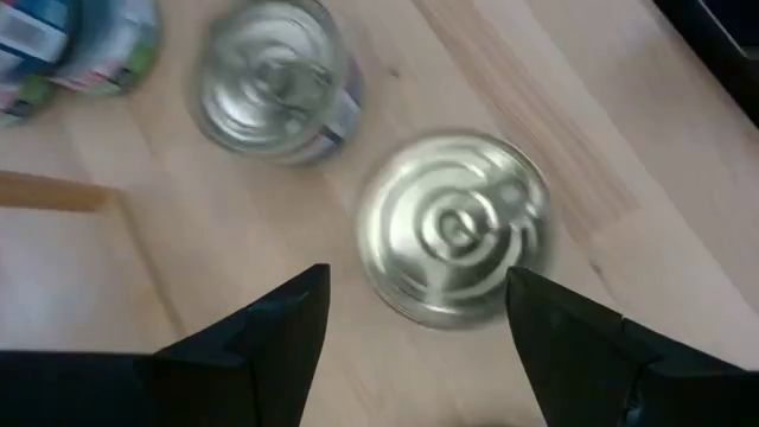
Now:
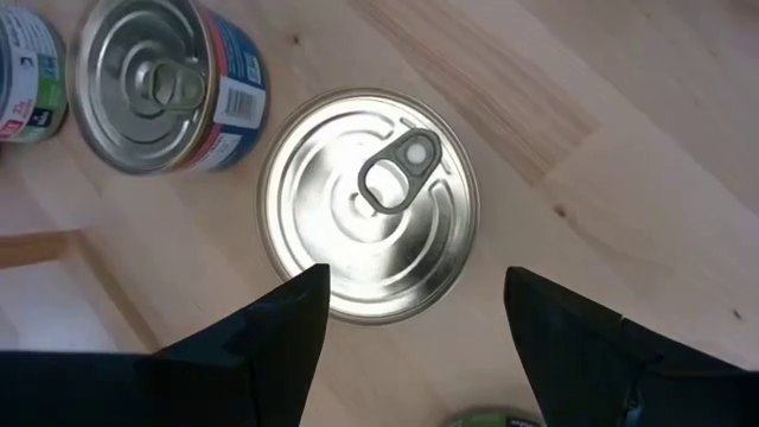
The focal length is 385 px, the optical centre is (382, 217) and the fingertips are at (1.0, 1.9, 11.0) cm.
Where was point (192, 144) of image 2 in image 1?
[303, 140]
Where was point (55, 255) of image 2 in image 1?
[88, 208]
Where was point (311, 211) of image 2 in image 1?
[401, 222]
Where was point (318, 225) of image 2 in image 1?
[403, 235]
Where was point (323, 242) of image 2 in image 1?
[404, 250]
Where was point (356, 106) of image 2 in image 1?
[469, 144]
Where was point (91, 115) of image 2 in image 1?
[210, 94]
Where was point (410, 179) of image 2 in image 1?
[499, 215]
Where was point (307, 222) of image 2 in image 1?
[395, 230]
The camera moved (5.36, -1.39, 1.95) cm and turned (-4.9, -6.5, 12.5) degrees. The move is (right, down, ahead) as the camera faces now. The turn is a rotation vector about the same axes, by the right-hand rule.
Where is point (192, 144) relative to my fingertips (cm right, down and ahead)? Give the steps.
Match in image 1: (303, 140)
Lens distortion: small
Corrected for the turn = (303, 140) rotated by (4.9, 6.5, -12.5) degrees = (328, 122)
Parallax in x = 328 - 192 = 136 px
Pixels from centre = 328 - 382 = -54 px
Depth = (focal length · move right - pixels from centre · move ahead) / parallax = (385 · 5.36 - (-54) · 1.95) / 136 = (2063.6 - (-105.3)) / 136 = 2168.9 / 136 = 15.9 cm
Right of the camera = (x - centre x) · depth / focal length = (192 - 382) · 15.9 / 385 = -7.8 cm
Down from the camera = (y - centre y) · depth / focal length = (144 - 217) · 15.9 / 385 = -3.0 cm
From the fingertips = (right, down, depth) - fingertips = (-7.8, -3.0, 15.9) - (1.0, 1.9, 11.0) = (-8.8, -4.9, 4.9) cm
Is that point where the fingertips would close? no
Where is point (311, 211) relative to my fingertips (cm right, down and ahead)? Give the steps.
Match in image 1: (401, 222)
Lens distortion: small
Corrected for the turn = (401, 222) rotated by (4.9, 6.5, -12.5) degrees = (442, 180)
Parallax in x = 442 - 311 = 131 px
Pixels from centre = 442 - 382 = 60 px
Depth = (focal length · move right - pixels from centre · move ahead) / parallax = (385 · 5.36 - 60 · 1.95) / 131 = (2063.6 - 117) / 131 = 1946.6 / 131 = 14.9 cm
Right of the camera = (x - centre x) · depth / focal length = (311 - 382) · 14.9 / 385 = -2.7 cm
Down from the camera = (y - centre y) · depth / focal length = (211 - 217) · 14.9 / 385 = -0.2 cm
From the fingertips = (right, down, depth) - fingertips = (-2.7, -0.2, 14.9) - (1.0, 1.9, 11.0) = (-3.7, -2.1, 3.9) cm
Is that point where the fingertips would close? no
